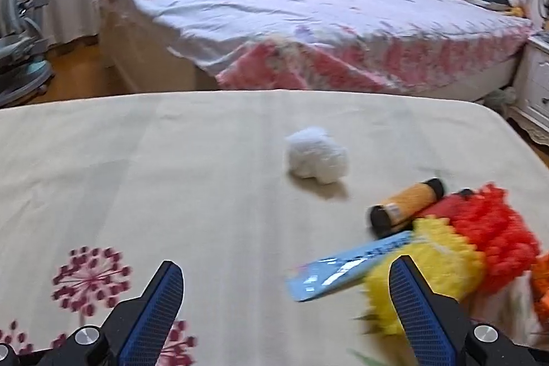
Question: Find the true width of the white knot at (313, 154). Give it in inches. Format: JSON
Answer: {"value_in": 1.8}

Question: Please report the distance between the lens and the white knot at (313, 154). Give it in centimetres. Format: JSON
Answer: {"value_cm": 25.6}

